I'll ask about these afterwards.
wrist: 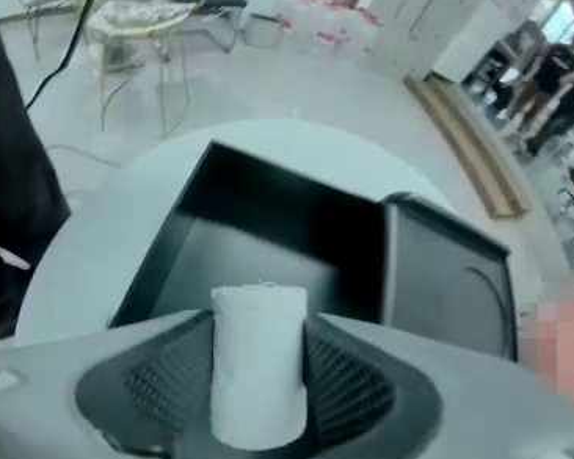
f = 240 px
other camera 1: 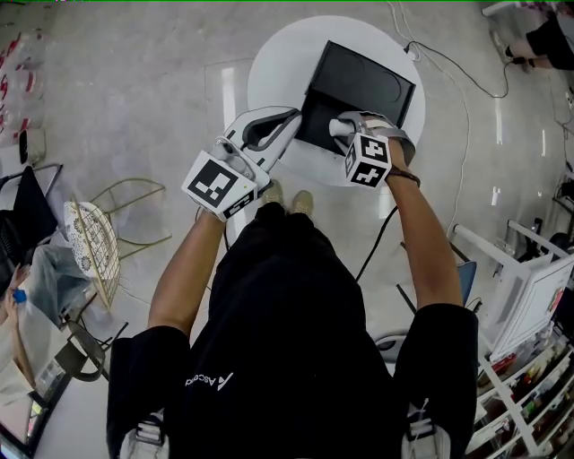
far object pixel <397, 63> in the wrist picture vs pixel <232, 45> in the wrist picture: pixel <397, 63> in the wrist picture
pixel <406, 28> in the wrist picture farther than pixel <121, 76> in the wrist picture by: 0.68 metres
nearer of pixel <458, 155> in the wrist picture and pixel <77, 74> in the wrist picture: pixel <77, 74> in the wrist picture
